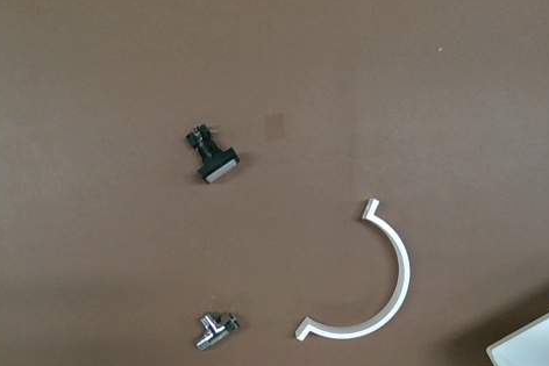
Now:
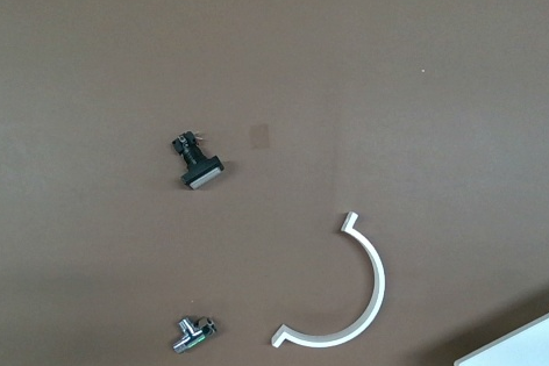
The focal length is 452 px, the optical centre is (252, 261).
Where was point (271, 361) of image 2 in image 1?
[296, 355]
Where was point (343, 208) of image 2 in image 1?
[363, 195]
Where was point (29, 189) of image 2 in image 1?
[45, 192]
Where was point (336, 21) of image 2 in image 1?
[348, 3]
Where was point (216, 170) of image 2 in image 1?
[232, 162]
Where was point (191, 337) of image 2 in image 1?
[214, 334]
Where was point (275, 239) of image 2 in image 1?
[294, 230]
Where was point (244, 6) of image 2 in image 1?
out of view
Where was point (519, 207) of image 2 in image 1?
[546, 185]
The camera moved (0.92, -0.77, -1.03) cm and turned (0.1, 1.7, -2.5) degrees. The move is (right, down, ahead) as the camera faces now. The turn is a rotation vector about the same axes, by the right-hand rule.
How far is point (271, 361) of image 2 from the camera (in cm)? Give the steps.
Match in image 1: (296, 355)
Lens distortion: small
Without the rotation = (296, 355) rotated by (-0.1, -1.7, 2.5) degrees = (278, 357)
Shift in x = 278 - 271 = 7 px, too small to triangulate
Estimated depth: about 59.0 cm
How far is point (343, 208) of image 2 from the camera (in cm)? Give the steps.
Match in image 1: (363, 195)
Lens distortion: small
Without the rotation = (363, 195) rotated by (-0.1, -1.7, 2.5) degrees = (352, 201)
Shift in x = 352 - 343 = 9 px, too small to triangulate
Estimated depth: about 56.7 cm
